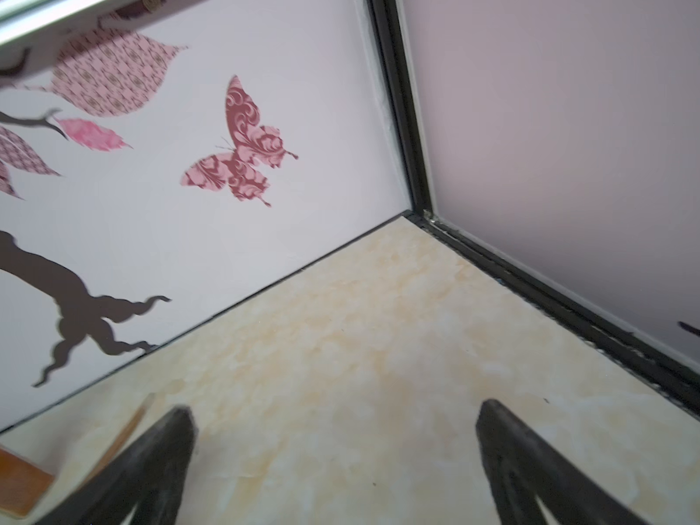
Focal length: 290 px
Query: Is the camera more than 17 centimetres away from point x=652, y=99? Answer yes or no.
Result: yes
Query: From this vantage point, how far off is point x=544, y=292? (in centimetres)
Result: 35.9 centimetres
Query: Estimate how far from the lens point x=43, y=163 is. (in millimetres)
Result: 375 millimetres
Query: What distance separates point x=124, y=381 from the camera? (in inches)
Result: 17.9 inches
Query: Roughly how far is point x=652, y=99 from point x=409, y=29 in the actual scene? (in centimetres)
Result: 30.7 centimetres
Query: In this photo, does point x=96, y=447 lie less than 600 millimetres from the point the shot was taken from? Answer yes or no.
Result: yes
